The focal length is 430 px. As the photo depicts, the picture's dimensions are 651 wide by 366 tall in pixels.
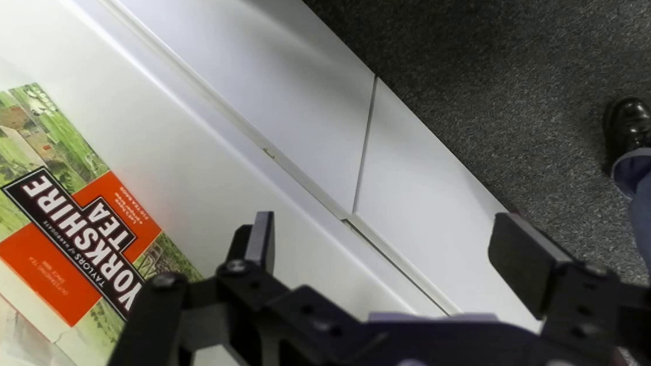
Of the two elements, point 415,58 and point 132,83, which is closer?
point 132,83

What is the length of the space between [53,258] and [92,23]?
167mm

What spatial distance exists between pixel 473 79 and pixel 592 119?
1.131 ft

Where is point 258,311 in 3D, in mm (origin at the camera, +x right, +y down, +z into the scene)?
(-15, 29, 96)

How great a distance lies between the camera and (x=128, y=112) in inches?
12.74

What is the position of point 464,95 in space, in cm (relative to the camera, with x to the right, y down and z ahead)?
(39.5, -25.2, 122.9)

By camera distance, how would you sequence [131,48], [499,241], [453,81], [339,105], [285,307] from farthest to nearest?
1. [453,81]
2. [339,105]
3. [131,48]
4. [499,241]
5. [285,307]

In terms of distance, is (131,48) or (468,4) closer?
(131,48)

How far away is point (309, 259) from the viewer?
36.5 cm

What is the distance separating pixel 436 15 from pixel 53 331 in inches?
45.06

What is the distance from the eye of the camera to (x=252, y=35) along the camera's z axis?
0.551 metres

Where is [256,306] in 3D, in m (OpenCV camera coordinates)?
(-0.016, 0.029, 0.098)

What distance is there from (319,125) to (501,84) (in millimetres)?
882

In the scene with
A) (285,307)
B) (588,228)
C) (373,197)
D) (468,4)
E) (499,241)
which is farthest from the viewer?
(588,228)

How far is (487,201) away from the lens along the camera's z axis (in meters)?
1.053

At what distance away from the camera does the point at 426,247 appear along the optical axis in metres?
0.494

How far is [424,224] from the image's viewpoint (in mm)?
544

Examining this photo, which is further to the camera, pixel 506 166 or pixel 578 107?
pixel 506 166

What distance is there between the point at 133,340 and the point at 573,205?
1455 mm

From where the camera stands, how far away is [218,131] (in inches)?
12.79

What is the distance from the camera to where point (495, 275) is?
633 millimetres

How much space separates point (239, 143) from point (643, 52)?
1233 mm

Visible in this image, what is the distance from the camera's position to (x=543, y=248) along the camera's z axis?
0.448 ft
